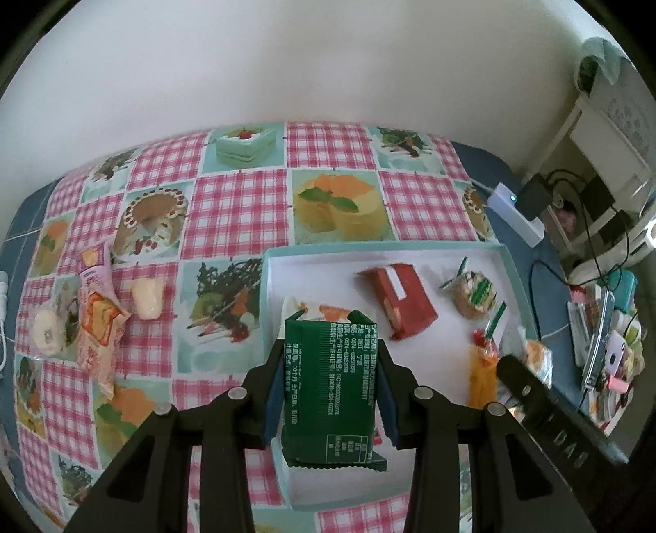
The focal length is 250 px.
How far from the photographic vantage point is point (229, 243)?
0.25m

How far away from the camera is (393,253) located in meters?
0.25

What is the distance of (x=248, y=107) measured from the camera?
307 mm

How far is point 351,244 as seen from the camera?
23.0cm

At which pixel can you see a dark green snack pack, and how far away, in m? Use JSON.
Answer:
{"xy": [331, 386], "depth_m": 0.095}

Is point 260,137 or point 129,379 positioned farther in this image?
point 260,137

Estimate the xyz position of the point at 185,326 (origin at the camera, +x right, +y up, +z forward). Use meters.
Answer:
(-0.134, -0.042, 0.210)

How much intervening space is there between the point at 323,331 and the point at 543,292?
0.37 metres

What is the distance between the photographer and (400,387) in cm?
8.1

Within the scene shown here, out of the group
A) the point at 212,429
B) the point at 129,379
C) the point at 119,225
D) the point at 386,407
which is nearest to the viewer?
the point at 212,429

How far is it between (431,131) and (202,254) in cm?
42.4

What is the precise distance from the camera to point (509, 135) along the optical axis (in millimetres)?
359

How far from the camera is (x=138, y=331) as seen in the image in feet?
0.65

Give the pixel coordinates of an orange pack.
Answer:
[98,323]

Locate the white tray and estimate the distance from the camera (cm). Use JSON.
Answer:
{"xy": [349, 269], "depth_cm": 24.6}

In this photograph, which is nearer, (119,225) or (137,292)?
(137,292)

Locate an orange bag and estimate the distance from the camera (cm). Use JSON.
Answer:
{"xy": [482, 369], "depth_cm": 19.6}

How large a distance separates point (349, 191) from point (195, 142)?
0.782ft

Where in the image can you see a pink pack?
(94, 279)

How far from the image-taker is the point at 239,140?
0.981ft

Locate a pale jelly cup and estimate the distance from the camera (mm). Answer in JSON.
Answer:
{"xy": [148, 295], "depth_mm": 191}

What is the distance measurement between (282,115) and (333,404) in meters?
0.40

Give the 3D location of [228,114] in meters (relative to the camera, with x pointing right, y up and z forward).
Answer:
(-0.155, 0.262, 0.310)
